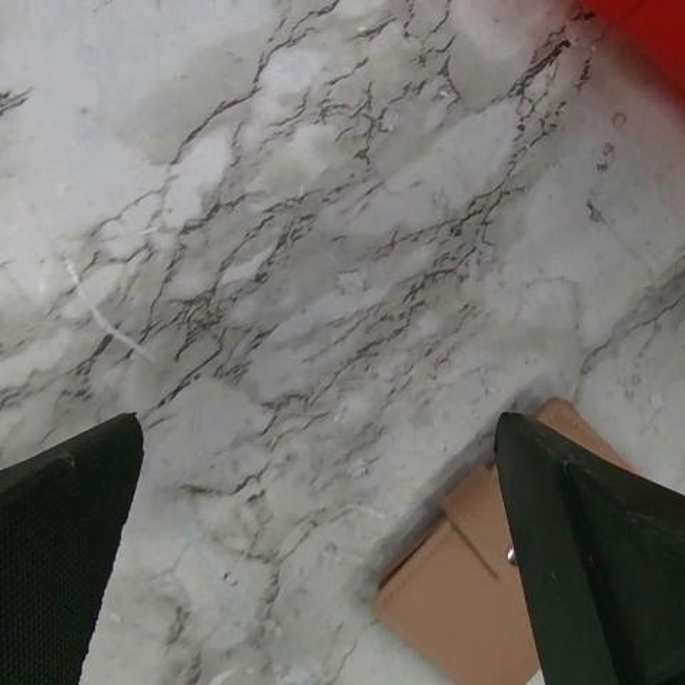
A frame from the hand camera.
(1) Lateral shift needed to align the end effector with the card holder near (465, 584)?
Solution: Right 50 millimetres.
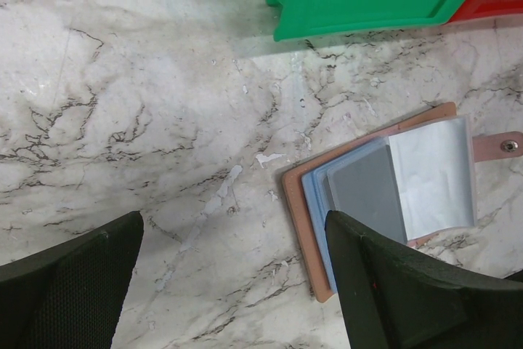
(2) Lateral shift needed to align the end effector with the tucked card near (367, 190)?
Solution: Right 91 millimetres.
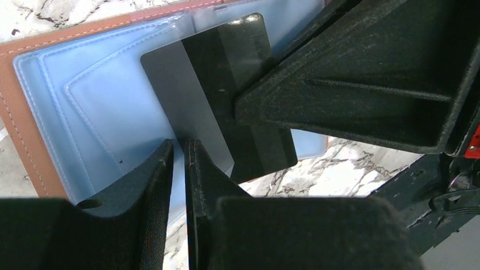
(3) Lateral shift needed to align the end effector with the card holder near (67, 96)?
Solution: Left 44 millimetres.
